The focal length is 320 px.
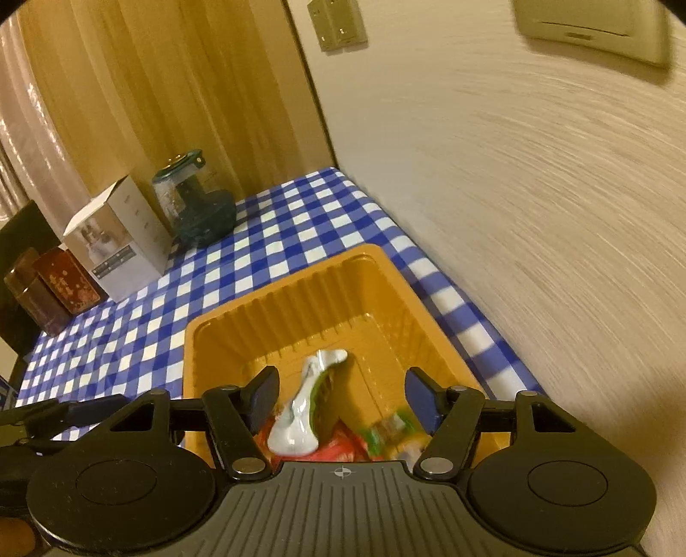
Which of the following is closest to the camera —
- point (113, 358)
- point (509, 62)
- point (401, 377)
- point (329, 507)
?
point (329, 507)

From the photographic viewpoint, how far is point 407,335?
0.257 metres

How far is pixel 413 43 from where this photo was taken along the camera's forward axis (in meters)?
0.190

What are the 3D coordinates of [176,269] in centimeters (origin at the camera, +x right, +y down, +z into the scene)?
(-30.3, -4.9, 52.6)

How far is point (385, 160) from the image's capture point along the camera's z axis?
1.249 ft

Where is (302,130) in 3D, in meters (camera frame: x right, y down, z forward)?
(-0.079, -0.331, 0.575)

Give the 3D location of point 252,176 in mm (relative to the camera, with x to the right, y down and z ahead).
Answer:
(-183, -245, 603)

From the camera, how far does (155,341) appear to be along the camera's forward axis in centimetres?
40.2

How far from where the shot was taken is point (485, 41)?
127 mm

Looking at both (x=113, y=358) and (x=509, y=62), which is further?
(x=113, y=358)

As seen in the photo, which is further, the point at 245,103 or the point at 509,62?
the point at 245,103

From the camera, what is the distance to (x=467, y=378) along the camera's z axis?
18.9 centimetres

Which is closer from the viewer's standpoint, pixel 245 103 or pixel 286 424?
pixel 286 424

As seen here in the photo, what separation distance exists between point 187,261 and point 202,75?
351 millimetres

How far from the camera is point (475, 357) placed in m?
0.266

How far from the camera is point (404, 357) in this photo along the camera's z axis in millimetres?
275

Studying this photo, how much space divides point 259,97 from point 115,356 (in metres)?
0.521

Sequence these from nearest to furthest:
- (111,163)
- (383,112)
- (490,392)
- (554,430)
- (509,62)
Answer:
(554,430), (509,62), (490,392), (383,112), (111,163)

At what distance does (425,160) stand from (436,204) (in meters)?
0.046

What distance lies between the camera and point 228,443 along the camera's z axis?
6.3 centimetres

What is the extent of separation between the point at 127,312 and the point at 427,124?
547mm

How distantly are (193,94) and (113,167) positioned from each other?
212mm

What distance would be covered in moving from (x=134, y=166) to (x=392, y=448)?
2.100ft
